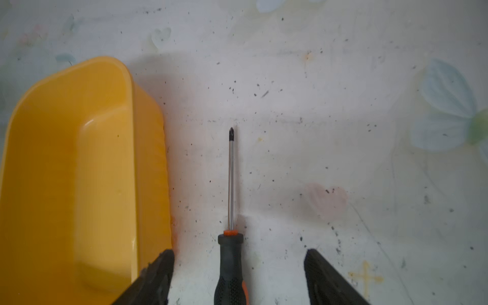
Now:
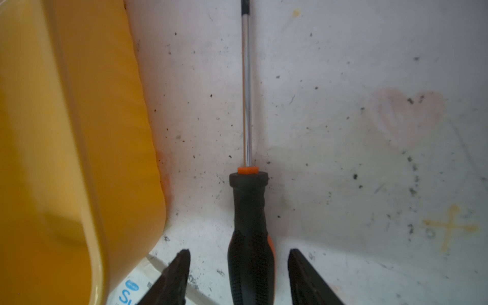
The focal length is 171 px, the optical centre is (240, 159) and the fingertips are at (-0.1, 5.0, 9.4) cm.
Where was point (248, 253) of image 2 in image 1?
[227, 293]
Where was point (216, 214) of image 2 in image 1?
[208, 266]
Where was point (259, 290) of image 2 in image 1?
out of view
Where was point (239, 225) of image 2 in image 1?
[223, 273]
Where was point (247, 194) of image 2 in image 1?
[228, 249]
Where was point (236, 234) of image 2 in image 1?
[220, 279]
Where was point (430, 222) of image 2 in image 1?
[353, 274]
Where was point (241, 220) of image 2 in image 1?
[224, 270]
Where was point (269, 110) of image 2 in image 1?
[245, 192]
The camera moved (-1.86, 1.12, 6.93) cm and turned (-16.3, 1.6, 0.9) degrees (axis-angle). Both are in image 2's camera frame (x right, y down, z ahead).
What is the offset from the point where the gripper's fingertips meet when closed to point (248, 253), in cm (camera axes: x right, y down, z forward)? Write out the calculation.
Same point in image 1: (227, 293)
Lens distortion: small, but non-square pixels can throw off triangulation
Estimated depth: about 9.8 cm
Right of the camera: about 0.5 cm
Down from the camera: about 5.0 cm
Offset = (right, down, depth) - fingertips = (0.5, 5.0, 9.8) - (-0.1, 5.0, 9.4) = (0.6, 0.0, 0.4) cm
Would the fingertips close on that exact spot? yes
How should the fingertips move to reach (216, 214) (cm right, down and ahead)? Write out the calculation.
Same point in image 1: (208, 266)
Lens distortion: small
Without the rotation = (208, 266) rotated by (16.3, -1.6, -0.9) degrees = (208, 208)
Parallax in x = 208 - 216 = -8 px, too small to triangulate
Estimated depth: about 13.1 cm
Right of the camera: about -1.8 cm
Down from the camera: about 4.0 cm
Offset = (right, down, depth) - fingertips = (-1.8, 4.0, 13.1) - (-0.1, 5.0, 9.4) = (-1.7, -1.0, 3.7) cm
Would the fingertips close on that exact spot? no
